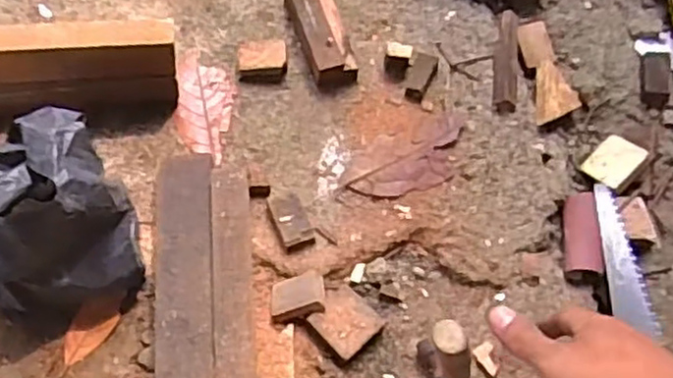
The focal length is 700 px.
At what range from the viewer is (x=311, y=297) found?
0.737m

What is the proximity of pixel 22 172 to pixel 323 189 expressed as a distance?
332mm

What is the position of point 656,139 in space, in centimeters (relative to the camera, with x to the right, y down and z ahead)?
(36.8, -5.6, 86.6)

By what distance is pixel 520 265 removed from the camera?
2.565 ft

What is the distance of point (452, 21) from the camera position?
919mm

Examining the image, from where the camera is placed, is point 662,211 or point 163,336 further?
point 662,211

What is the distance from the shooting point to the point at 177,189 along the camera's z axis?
2.479 feet

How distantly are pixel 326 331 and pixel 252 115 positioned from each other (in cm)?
27.8

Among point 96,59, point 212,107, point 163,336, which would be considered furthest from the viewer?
point 212,107

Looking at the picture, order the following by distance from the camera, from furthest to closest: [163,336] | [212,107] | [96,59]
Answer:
1. [212,107]
2. [96,59]
3. [163,336]

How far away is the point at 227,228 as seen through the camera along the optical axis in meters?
0.714

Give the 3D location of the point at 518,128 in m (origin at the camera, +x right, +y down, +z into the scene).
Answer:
(0.211, -0.072, 0.860)

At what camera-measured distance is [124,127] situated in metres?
0.821

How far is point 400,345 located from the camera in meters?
0.759

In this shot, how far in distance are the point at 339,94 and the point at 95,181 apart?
0.340 m

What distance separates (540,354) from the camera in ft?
1.428

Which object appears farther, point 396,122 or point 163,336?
point 396,122

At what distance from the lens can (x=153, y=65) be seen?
2.570ft

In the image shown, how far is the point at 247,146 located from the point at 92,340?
0.929ft

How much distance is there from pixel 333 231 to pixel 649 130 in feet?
1.299

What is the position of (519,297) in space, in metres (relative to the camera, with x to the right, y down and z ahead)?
(0.192, 0.117, 0.773)

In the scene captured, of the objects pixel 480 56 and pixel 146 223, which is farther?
pixel 480 56

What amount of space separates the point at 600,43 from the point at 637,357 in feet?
2.028
